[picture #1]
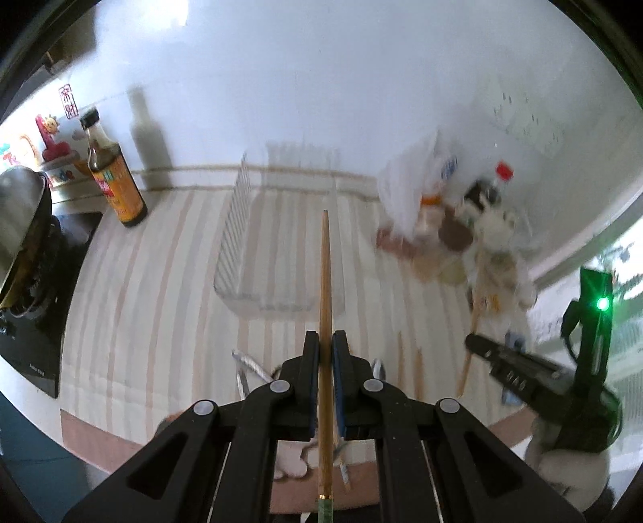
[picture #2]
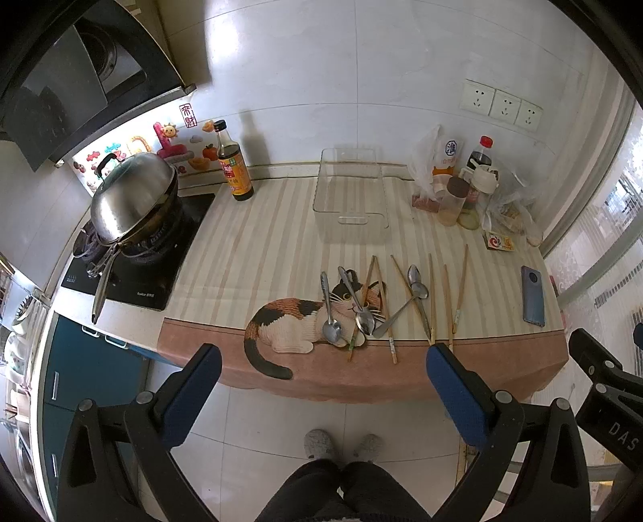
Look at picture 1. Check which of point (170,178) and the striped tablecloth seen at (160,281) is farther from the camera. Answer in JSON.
{"answer": "point (170,178)"}
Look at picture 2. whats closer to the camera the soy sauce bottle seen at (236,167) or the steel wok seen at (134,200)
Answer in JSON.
{"answer": "steel wok"}
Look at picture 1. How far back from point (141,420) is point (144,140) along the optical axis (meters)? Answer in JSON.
{"answer_m": 0.077}
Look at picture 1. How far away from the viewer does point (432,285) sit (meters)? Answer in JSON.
{"answer_m": 0.400}
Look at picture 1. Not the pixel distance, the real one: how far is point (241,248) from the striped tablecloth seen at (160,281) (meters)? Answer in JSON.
{"answer_m": 0.139}
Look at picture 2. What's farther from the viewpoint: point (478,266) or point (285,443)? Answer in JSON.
{"answer": "point (285,443)"}
